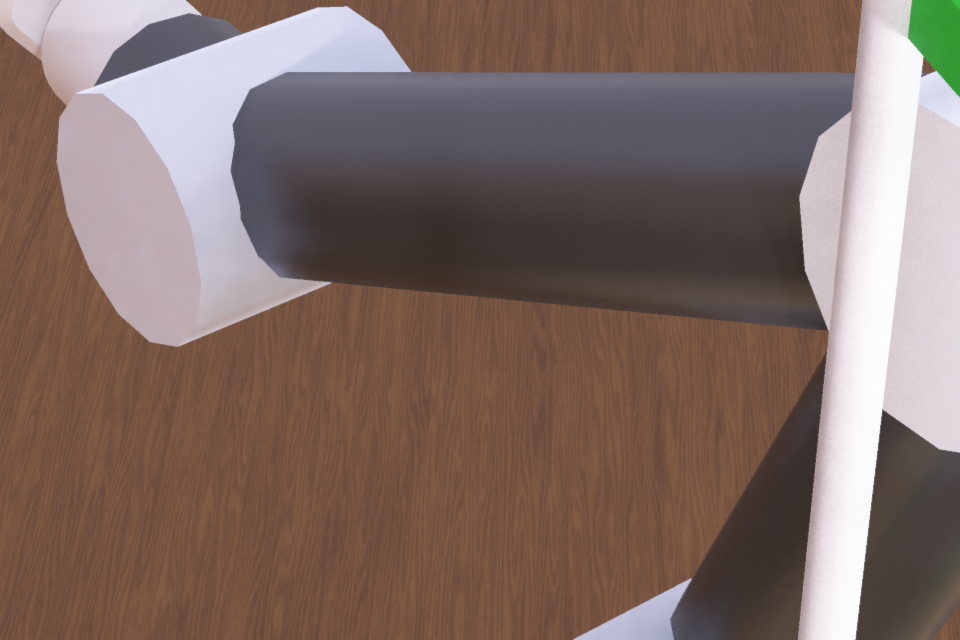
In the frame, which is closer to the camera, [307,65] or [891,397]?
[891,397]

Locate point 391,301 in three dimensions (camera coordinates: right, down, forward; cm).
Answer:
(-8.8, -1.8, 279.5)

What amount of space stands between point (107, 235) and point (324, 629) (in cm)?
131.0

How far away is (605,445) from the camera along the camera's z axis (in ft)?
8.56

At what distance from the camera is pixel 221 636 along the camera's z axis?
238.8 centimetres

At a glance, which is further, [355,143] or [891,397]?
[355,143]

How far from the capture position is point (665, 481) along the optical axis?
2566 mm

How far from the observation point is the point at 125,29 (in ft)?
3.85

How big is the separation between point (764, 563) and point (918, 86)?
493 mm

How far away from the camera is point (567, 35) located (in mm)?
3232

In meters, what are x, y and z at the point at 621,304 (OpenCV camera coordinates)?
(0.047, -0.005, 0.939)

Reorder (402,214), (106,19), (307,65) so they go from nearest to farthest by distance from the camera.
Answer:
(402,214) < (307,65) < (106,19)

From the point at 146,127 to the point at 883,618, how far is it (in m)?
0.34

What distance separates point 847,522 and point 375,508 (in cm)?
203.9

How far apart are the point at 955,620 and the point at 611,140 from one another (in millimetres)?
1581

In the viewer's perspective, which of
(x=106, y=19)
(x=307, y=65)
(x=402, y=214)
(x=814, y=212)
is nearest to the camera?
(x=814, y=212)

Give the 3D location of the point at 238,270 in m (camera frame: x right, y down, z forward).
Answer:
(-0.092, -0.019, 1.077)

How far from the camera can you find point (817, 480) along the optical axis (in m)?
0.50

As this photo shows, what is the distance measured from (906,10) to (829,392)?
7.7 centimetres

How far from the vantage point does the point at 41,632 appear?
7.841 ft

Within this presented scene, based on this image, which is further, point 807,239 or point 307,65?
point 307,65

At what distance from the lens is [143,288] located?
1.11m

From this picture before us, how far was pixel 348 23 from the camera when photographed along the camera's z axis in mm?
1125
